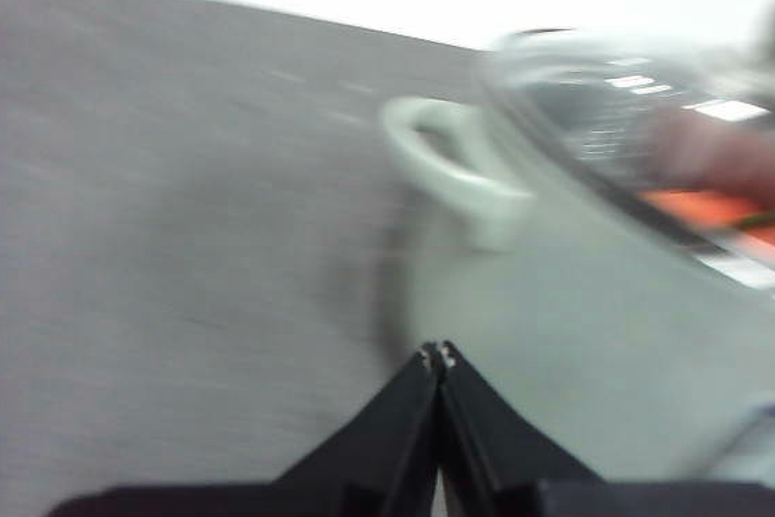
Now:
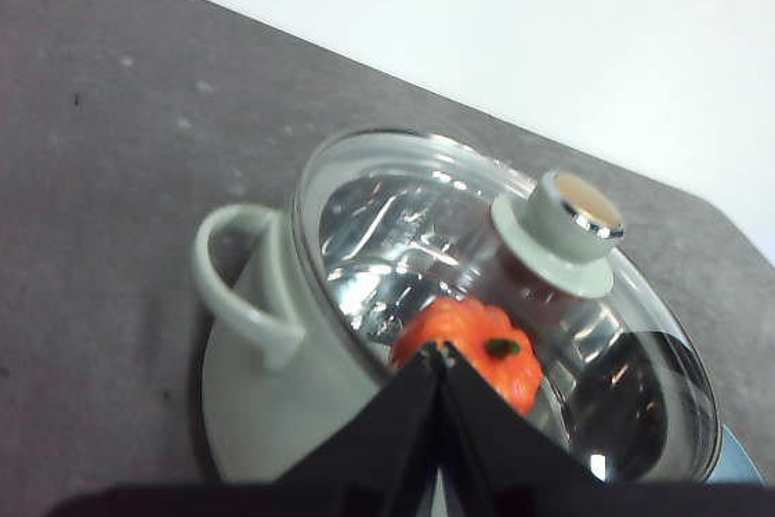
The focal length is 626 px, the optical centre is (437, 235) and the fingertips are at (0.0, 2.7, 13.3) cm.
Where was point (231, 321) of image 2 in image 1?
[436, 188]
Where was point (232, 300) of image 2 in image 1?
[435, 162]
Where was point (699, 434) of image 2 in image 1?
out of view
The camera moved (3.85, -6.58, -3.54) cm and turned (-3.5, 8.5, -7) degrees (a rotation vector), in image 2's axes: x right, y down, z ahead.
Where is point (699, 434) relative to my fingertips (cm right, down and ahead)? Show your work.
In image 1: out of view, so can't triangulate
Depth ~ 31.2 cm
Right of the camera = (x - centre x) * depth / focal length = (699 - 437) * 31.2 / 626 = 13.1 cm
Down from the camera = (y - centre y) * depth / focal length = (434 - 235) * 31.2 / 626 = 9.9 cm
From the fingertips = (right, down, depth) - fingertips = (13.1, 9.9, 31.2) - (0.0, 2.7, 13.3) = (13.1, 7.2, 17.9) cm
Is that point where the fingertips would close? no
